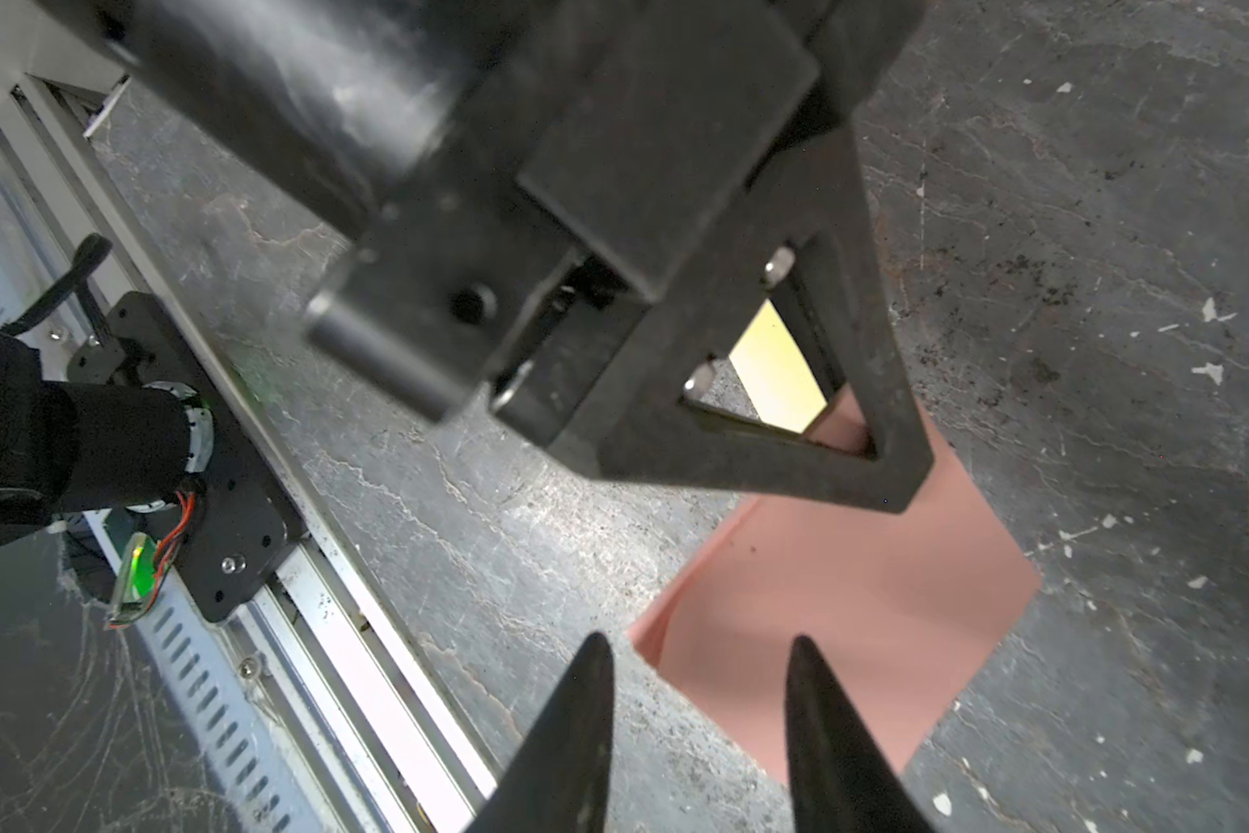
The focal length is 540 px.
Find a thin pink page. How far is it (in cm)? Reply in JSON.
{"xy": [908, 592], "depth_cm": 12.4}
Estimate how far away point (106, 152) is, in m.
0.38
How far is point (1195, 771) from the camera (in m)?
0.21
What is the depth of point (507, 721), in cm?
27.0
